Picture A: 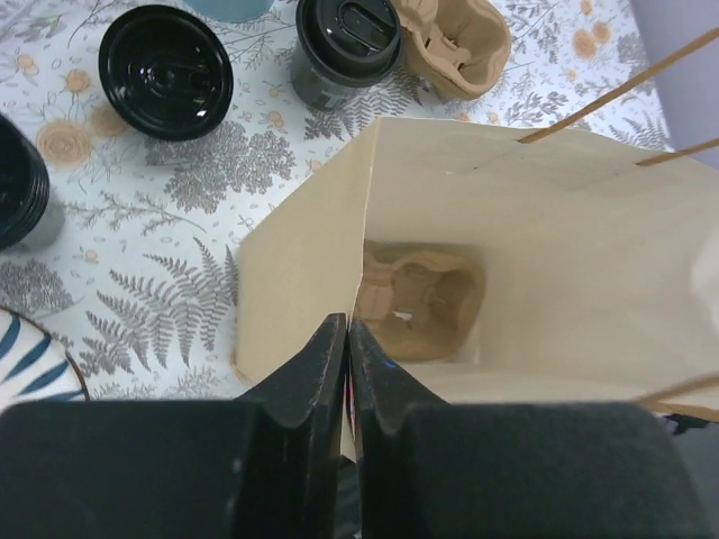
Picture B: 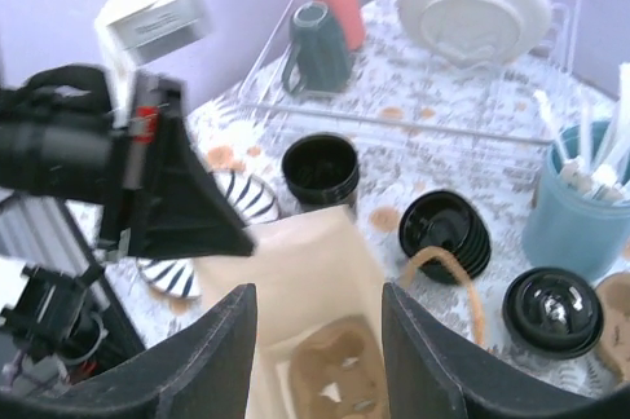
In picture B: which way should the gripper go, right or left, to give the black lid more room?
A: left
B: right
A
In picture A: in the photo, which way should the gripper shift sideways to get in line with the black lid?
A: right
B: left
B
